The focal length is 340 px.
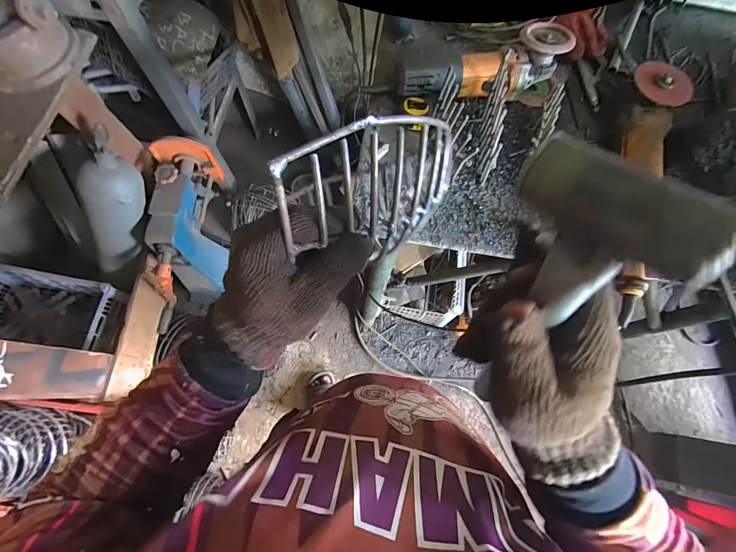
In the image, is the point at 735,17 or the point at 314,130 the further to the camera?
the point at 314,130

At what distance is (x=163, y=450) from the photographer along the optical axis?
10.02 inches

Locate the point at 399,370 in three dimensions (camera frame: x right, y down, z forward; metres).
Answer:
(0.123, 0.363, 1.311)

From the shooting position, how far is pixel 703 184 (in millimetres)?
518

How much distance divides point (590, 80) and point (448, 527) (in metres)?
0.74

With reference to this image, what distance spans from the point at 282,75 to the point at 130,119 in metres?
0.59

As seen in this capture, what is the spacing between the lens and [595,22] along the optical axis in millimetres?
629

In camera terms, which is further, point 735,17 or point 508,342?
point 735,17

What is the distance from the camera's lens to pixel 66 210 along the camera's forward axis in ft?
3.74

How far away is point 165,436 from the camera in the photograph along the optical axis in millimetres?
254

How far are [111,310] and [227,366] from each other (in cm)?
113.1

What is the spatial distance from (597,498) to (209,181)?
1256mm

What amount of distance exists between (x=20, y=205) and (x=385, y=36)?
142.8cm

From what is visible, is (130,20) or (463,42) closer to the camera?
(463,42)

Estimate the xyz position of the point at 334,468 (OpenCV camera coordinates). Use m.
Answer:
(-0.024, 0.140, 0.248)

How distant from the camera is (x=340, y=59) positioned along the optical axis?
1.27 m

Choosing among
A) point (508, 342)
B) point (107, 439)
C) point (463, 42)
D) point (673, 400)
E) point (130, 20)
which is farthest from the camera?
point (673, 400)

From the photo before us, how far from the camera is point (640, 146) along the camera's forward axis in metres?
0.52

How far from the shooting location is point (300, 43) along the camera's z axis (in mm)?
1072

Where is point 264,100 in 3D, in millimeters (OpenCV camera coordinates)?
(-449, -763, 1485)

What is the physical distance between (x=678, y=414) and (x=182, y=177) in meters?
1.92

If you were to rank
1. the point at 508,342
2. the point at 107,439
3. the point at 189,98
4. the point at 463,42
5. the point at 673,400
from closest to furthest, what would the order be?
1. the point at 508,342
2. the point at 107,439
3. the point at 463,42
4. the point at 189,98
5. the point at 673,400

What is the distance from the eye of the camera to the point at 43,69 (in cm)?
72.1
